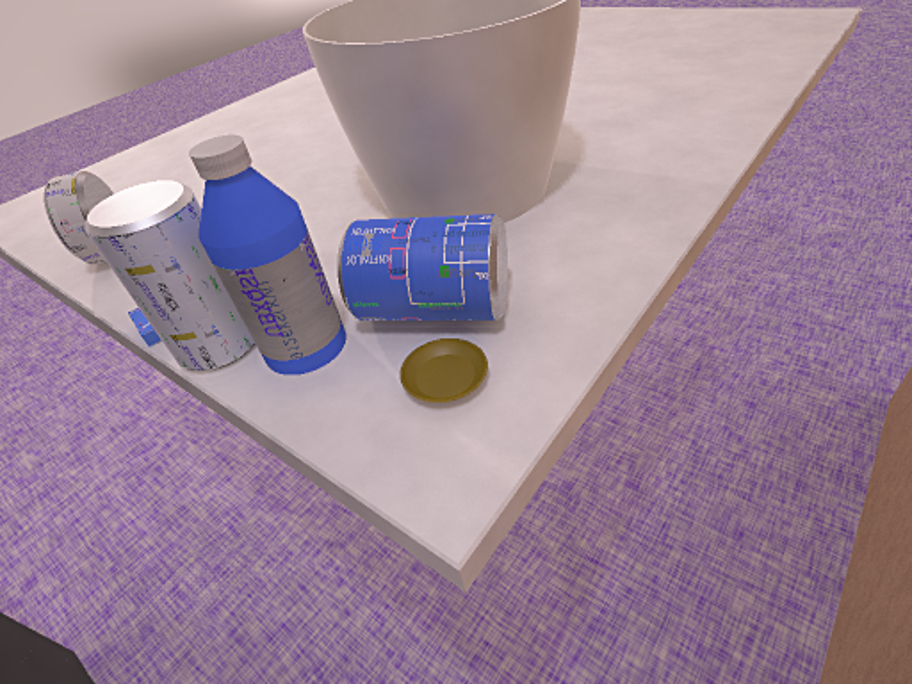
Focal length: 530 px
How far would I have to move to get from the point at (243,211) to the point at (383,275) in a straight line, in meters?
0.09

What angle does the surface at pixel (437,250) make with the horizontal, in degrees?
35

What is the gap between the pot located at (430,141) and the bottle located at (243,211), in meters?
0.11

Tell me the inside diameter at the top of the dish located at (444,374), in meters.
0.05

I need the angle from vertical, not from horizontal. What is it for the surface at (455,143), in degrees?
11

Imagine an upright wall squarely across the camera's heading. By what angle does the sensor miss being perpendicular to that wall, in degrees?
48

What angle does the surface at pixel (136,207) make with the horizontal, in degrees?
0

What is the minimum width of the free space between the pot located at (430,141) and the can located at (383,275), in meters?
0.06

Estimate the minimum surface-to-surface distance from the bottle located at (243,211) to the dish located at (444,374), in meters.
0.06

